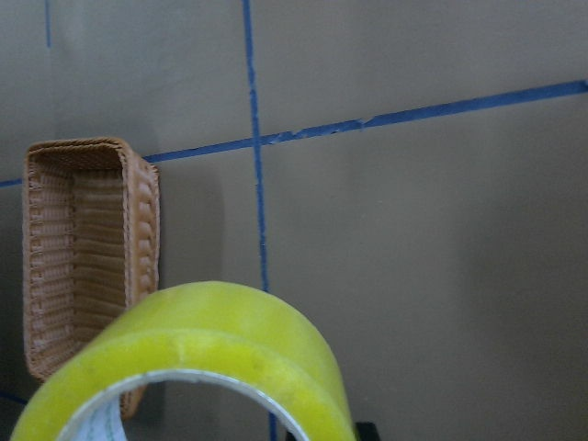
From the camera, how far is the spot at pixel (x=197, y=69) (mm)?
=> Approximately 519mm.
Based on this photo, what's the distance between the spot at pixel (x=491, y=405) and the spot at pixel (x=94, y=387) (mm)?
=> 345mm
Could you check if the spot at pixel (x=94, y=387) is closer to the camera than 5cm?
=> No
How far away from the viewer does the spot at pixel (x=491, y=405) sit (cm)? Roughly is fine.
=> Close to 36cm.
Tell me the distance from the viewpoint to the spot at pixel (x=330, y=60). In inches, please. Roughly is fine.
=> 17in or so.
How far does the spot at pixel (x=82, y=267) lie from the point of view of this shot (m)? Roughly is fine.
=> It's 0.65m away.
